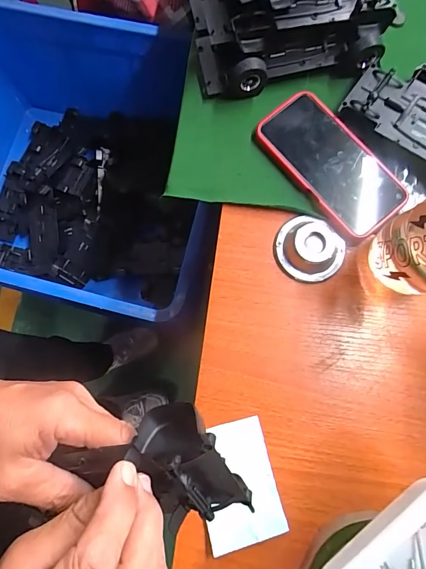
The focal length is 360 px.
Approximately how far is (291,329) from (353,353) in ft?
0.215

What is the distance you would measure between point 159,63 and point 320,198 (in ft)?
1.546

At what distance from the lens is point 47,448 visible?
0.207m

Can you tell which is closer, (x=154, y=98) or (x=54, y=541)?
(x=54, y=541)

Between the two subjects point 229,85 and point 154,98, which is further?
point 154,98

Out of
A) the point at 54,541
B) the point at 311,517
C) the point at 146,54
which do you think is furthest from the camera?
the point at 146,54

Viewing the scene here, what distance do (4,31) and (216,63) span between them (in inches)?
22.69

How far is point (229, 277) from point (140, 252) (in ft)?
1.523

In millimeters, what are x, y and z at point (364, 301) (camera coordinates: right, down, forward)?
(156, 18, 373)

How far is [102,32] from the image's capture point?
0.653m

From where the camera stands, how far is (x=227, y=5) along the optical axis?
361 mm

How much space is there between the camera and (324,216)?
0.377 m

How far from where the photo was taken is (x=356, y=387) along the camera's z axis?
1.168ft

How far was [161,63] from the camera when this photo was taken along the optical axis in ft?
2.143

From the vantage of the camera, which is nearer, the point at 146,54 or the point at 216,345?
the point at 216,345

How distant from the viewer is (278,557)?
1.075 feet

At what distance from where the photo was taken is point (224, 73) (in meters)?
0.386

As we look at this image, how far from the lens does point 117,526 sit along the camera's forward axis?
6.37 inches

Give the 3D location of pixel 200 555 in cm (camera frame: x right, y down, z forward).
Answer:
(-1.1, 24.5, 32.7)

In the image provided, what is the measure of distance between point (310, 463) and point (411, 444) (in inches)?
3.89

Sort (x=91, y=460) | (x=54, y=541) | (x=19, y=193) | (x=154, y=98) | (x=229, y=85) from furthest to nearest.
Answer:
(x=19, y=193), (x=154, y=98), (x=229, y=85), (x=91, y=460), (x=54, y=541)

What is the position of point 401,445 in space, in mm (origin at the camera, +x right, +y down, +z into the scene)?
(181, 154, 346)

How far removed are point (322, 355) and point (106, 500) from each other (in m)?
0.253
